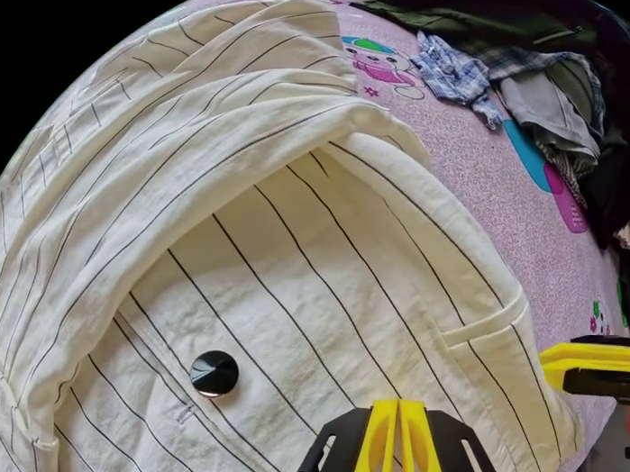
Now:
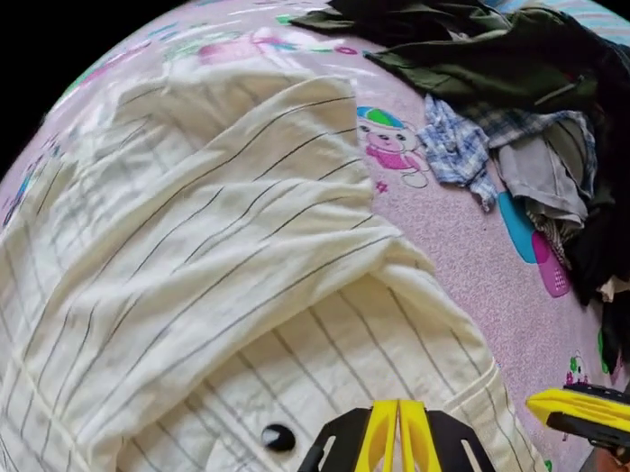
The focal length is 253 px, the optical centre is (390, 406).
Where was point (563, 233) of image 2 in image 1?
[577, 168]
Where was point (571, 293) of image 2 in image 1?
[589, 233]
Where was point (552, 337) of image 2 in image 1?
[573, 274]
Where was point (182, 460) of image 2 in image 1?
[120, 409]
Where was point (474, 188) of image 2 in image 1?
[477, 108]
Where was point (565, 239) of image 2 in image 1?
[579, 174]
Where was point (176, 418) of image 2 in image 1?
[110, 352]
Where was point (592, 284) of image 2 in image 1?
[609, 226]
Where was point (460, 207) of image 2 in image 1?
[462, 122]
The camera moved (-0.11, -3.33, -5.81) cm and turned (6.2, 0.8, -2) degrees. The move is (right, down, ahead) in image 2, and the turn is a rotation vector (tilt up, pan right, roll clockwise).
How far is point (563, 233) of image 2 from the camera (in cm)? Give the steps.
In image 1: (577, 168)
Lens distortion: too large to triangulate
Depth by eye ≈ 30.9 cm
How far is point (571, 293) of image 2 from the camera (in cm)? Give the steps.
In image 1: (589, 233)
Lens distortion: too large to triangulate
Depth by eye ≈ 37.3 cm
